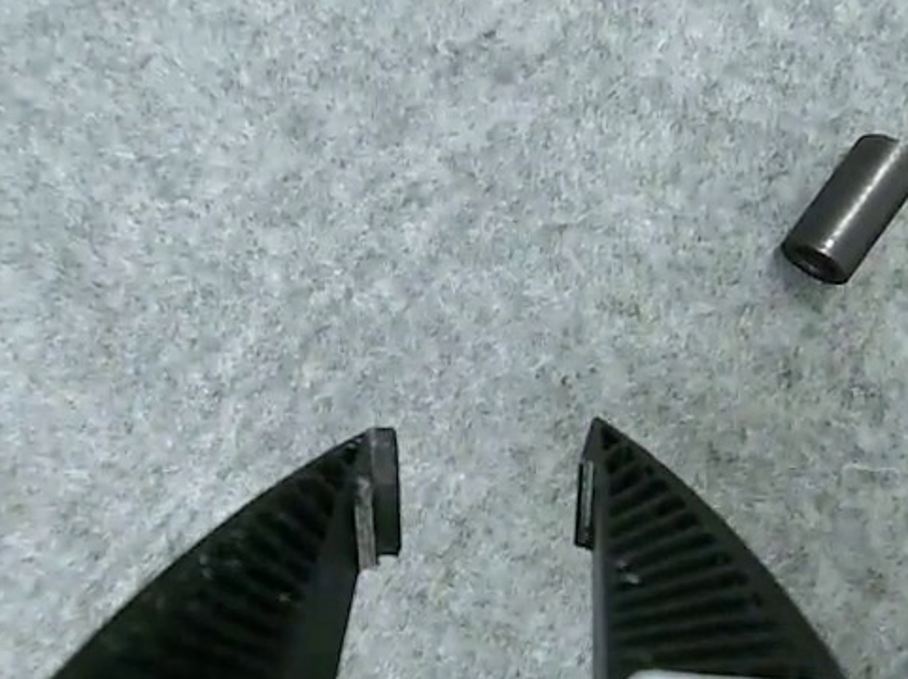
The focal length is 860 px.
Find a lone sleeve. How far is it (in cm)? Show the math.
Pixel: (854, 206)
Edges: (824, 185), (883, 229)
Span in the image = √((883 − 824)² + (229 − 185)²) = 74 px
Real span ≈ 1.5 cm
Distance = focal length × real span / span in the image = 860 × 1.5 / 74 = 17.4 cm
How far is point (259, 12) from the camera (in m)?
0.180
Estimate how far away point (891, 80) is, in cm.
20.1
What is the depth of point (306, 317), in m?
0.184
